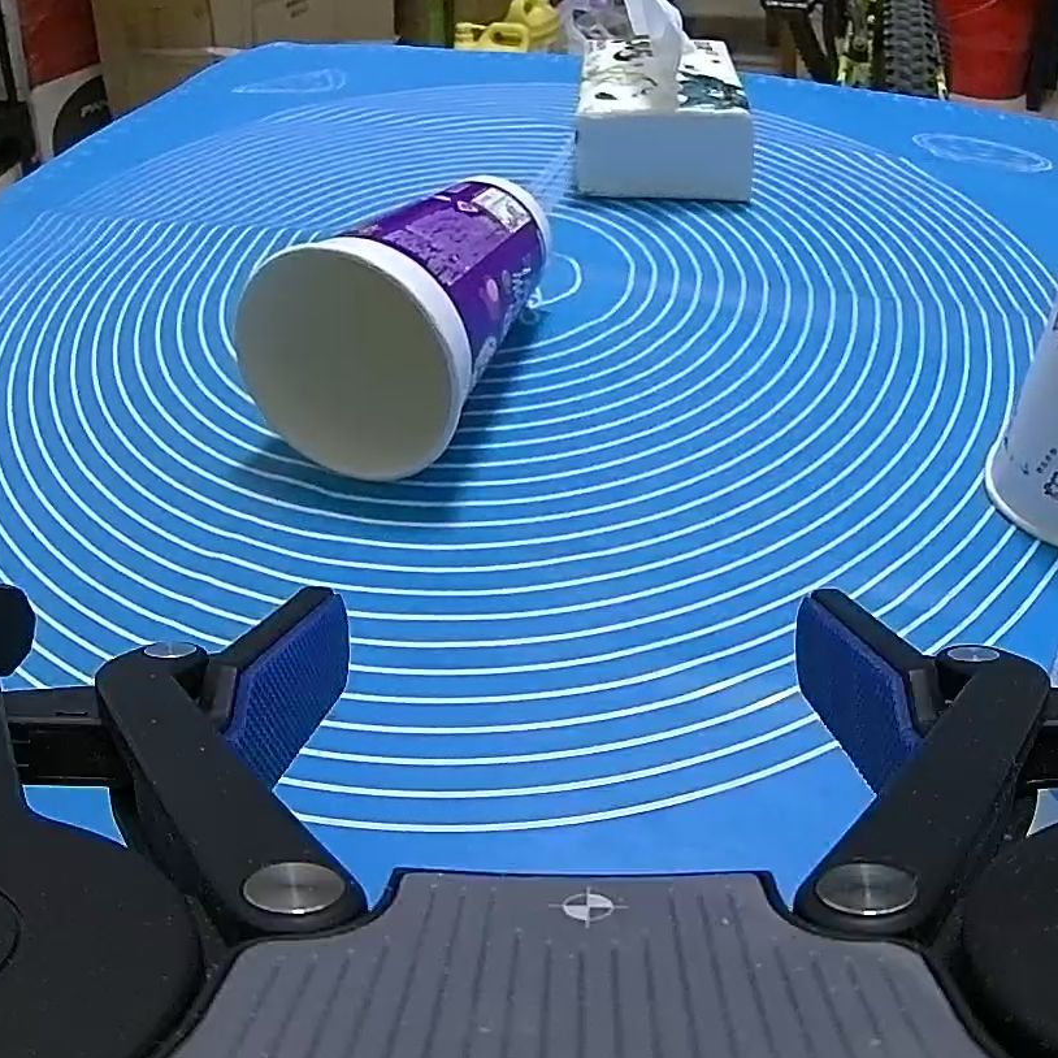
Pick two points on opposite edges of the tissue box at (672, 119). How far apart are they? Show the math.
True size ≈ 8.7 cm
Edge pixels: (576, 116), (752, 122)
Size in pixels = √((752 - 576)² + (122 - 116)²) = 176 px
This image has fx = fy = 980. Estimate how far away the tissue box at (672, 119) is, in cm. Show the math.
Depth = focal length · true size / size in pixels = 980 · 8.7 / 176 = 48.4 cm
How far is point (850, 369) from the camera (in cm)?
36.7
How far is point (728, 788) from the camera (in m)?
0.218
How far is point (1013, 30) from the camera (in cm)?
192.1
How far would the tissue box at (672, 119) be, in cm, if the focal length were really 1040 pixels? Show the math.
Depth = focal length · true size / size in pixels = 1040 · 8.7 / 176 = 51.4 cm
